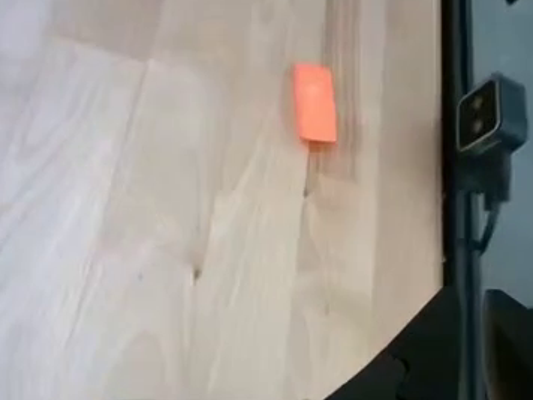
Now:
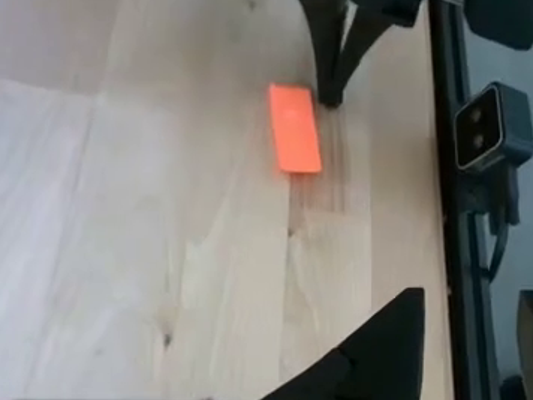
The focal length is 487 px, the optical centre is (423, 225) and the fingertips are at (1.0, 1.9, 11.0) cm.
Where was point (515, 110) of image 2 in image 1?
[512, 98]
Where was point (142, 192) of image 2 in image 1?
[182, 146]
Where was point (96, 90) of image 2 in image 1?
[147, 57]
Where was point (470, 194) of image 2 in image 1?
[468, 174]
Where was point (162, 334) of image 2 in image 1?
[192, 269]
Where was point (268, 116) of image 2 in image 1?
[293, 89]
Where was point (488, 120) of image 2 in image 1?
[488, 107]
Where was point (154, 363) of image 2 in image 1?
[185, 292]
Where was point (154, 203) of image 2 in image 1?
[191, 155]
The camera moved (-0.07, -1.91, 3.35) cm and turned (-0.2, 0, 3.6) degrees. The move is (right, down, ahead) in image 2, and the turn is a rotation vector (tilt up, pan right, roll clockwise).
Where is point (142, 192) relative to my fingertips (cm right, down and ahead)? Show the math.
Same point in image 1: (182, 146)
Lens distortion: small
With the camera's turn undone = (182, 146) rotated by (0.2, 0, -3.6) degrees = (177, 160)
Shift in x = 177 − 142 = 35 px
Pixels from centre = 177 − 423 = -246 px
Depth = (focal length × move right − pixels from centre × move ahead) / shift = (487 × (-0.07) − (-246) × 3.35) / 35 = (-34.09 − (-824.1)) / 35 = 790.01 / 35 = 22.6 cm
Right of the camera ≈ -13.2 cm
Down from the camera ≈ -1.5 cm
Offset = (right, down, depth) − fingertips = (-13.2, -1.5, 22.6) − (1.0, 1.9, 11.0) = (-14.2, -3.4, 11.6) cm
Would closing now pinch that exact spot? no
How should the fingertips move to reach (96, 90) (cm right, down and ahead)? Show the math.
Same point in image 1: (147, 57)
Lens distortion: small
With the camera's turn undone = (147, 57) rotated by (0.2, 0, -3.6) degrees = (137, 73)
Shift in x = 137 − 96 = 41 px
Pixels from centre = 137 − 423 = -286 px
Depth = (focal length × move right − pixels from centre × move ahead) / shift = (487 × (-0.07) − (-286) × 3.35) / 41 = (-34.09 − (-958.1)) / 41 = 924.01 / 41 = 22.5 cm
Right of the camera ≈ -15.3 cm
Down from the camera ≈ -6.3 cm
Offset = (right, down, depth) − fingertips = (-15.3, -6.3, 22.5) − (1.0, 1.9, 11.0) = (-16.3, -8.2, 11.5) cm
Would closing now pinch that exact spot? no
